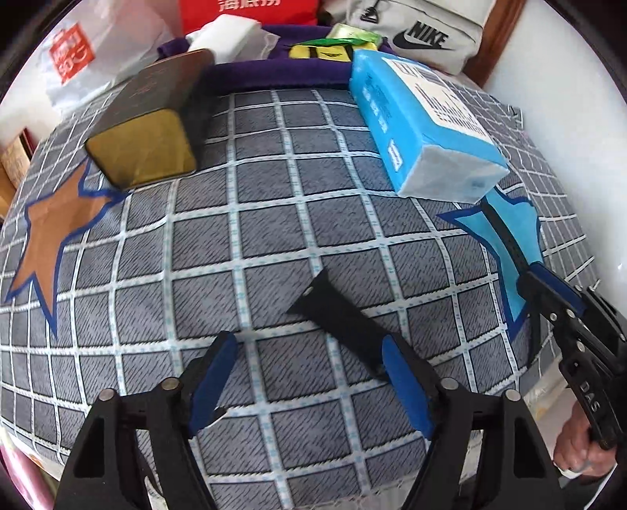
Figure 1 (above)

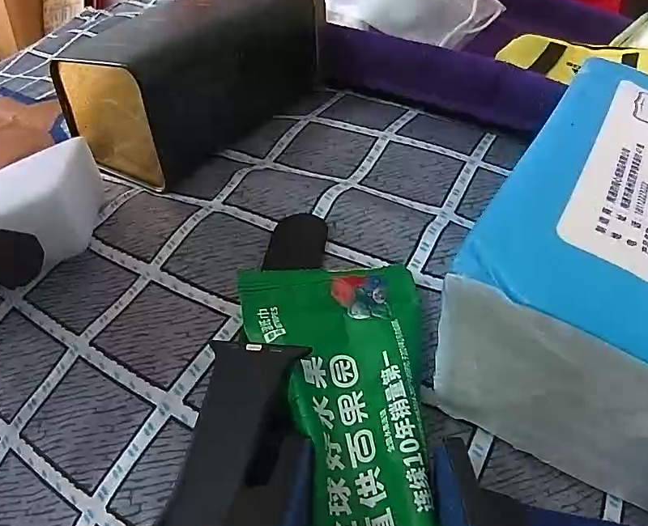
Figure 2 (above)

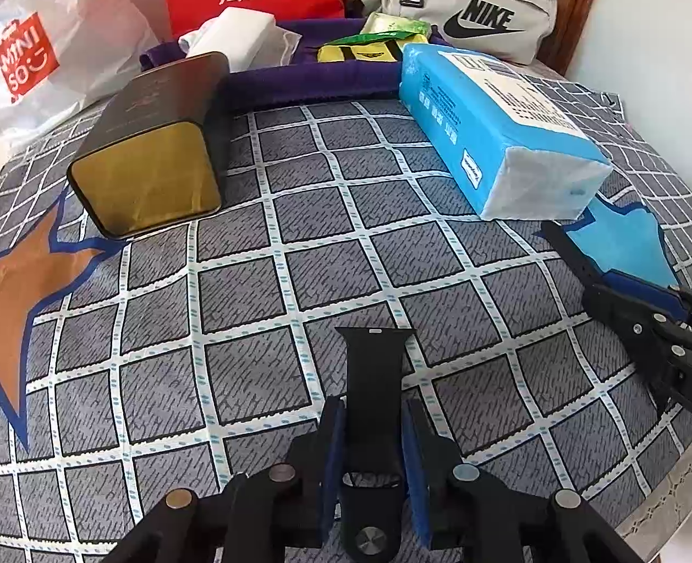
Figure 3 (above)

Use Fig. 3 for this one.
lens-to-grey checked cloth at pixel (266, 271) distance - 15.4cm
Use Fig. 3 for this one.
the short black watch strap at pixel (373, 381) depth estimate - 12.1cm
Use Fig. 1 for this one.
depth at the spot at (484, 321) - 13.4cm
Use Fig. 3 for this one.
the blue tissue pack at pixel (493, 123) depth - 14.7cm
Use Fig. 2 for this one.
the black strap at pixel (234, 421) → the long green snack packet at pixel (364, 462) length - 3.5cm
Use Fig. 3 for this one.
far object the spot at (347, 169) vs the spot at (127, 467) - the spot at (347, 169)
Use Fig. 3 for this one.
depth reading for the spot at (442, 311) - 14.4cm
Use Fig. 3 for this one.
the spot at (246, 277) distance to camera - 15.1cm
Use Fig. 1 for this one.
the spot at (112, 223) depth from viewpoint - 13.0cm
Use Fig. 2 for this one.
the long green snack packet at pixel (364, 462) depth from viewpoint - 11.4cm
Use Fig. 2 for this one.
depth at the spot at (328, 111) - 25.1cm
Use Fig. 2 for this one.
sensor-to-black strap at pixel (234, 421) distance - 12.3cm
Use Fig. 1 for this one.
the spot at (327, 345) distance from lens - 12.2cm
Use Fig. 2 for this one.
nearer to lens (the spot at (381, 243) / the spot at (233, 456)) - the spot at (233, 456)
